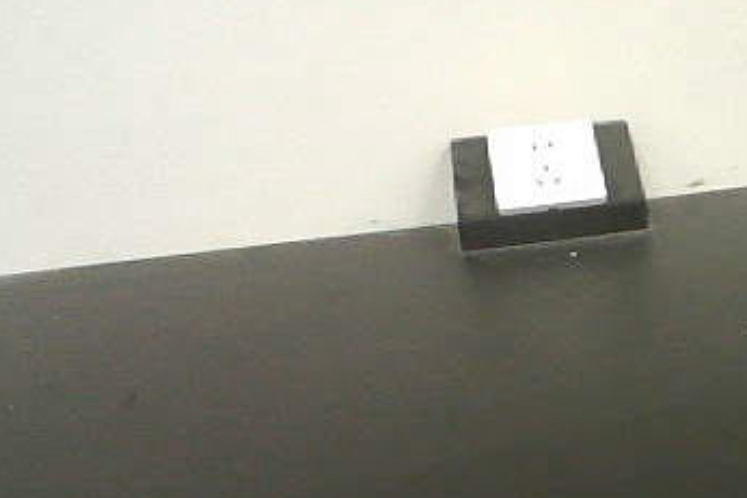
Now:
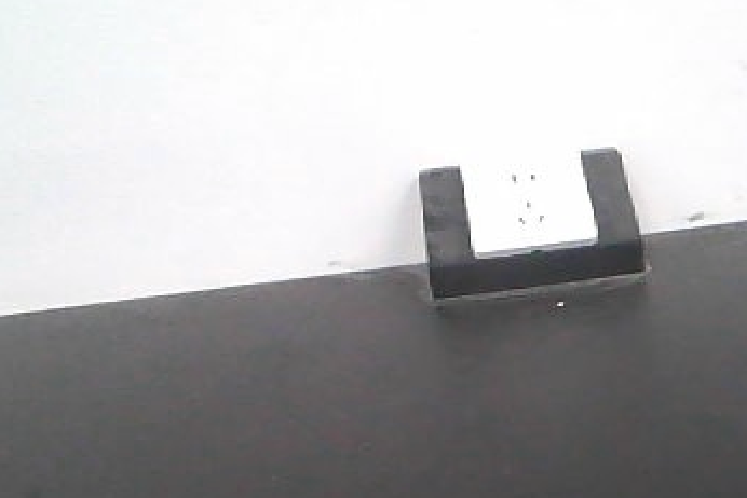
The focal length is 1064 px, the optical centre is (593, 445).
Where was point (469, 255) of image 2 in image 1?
[494, 212]
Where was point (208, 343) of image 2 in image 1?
[267, 287]
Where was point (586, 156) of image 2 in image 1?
[597, 127]
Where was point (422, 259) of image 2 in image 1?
[452, 218]
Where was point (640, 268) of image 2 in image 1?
[644, 225]
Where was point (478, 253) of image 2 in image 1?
[501, 210]
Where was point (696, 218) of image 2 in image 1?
[696, 185]
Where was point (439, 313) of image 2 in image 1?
[467, 263]
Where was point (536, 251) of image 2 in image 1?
[553, 208]
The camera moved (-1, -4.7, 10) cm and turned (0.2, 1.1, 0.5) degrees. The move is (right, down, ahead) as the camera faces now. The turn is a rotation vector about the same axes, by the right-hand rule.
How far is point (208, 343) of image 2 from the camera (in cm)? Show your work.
Match in image 1: (267, 287)
Lens distortion: small
Without the rotation = (267, 287) rotated by (-0.2, -1.1, -0.5) degrees = (243, 293)
Parallax in y = 293 - 343 = -50 px
Pixels from centre = 293 - 445 = -152 px
Depth = (focal length × move down - pixels from centre × move ahead) / parallax = (1064 × (-4.7) - (-152) × 10) / (-50) = (-5000.8 - (-1520)) / (-50) = -3480.8 / (-50) = 69.6 cm
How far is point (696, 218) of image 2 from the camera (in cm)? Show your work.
Match in image 1: (696, 185)
Lens distortion: small
Without the rotation = (696, 185) rotated by (-0.2, -1.1, -0.5) degrees = (673, 189)
Parallax in y = 189 - 218 = -29 px
Pixels from centre = 189 - 445 = -256 px
Depth = (focal length × move down - pixels from centre × move ahead) / parallax = (1064 × (-4.7) - (-256) × 10) / (-29) = (-5000.8 - (-2560)) / (-29) = -2440.8 / (-29) = 84.2 cm
